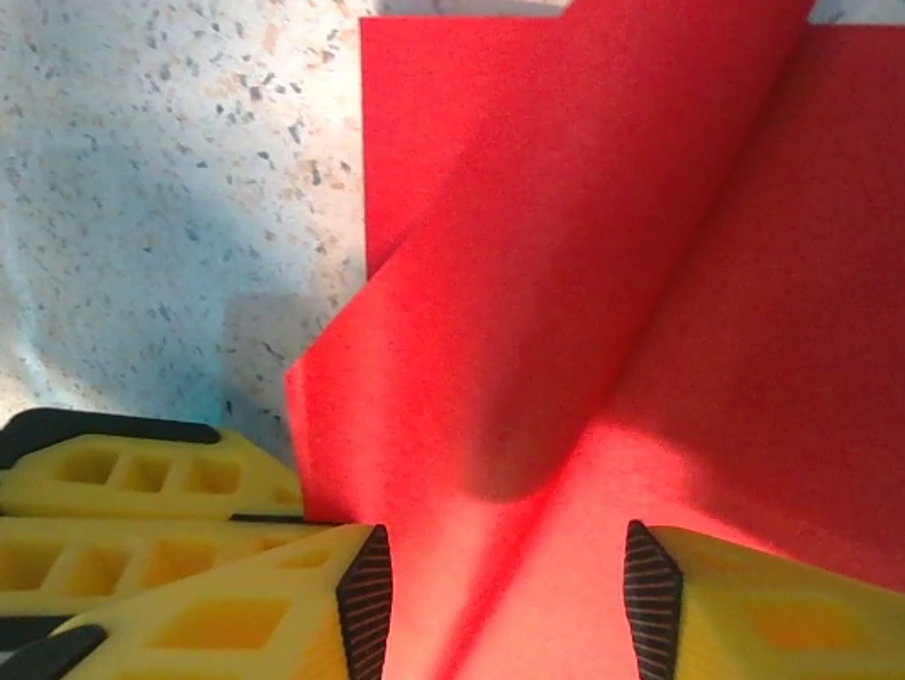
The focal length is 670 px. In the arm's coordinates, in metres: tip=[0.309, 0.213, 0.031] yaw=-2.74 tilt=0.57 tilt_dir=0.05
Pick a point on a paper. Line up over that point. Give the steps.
Paper: at (838, 323)
Going straight down, the gripper lands at: (566, 496)
Offset right in the picture ~ 0.036 m
Offset up in the picture ~ 0.034 m
Picture right, in the arm's axes = (cos(yaw), sin(yaw)) = (cos(-2.74), sin(-2.74)) = (-0.920, -0.391)
Picture up, in the arm's axes = (-sin(yaw), cos(yaw)) = (0.391, -0.920)
Move = offset right * picture right + offset up * picture up = 0.036 * (-0.920, -0.391) + 0.034 * (0.391, -0.920) = (-0.020, -0.045) m
Target = tip + move = (0.309, 0.213) + (-0.020, -0.045) = (0.289, 0.168) m
Distance to move = sqrt((-0.020)**2 + (-0.045)**2) = 0.049 m
Lined up to begin with (within 0.02 m)? 0.049 >= 0.02, so no
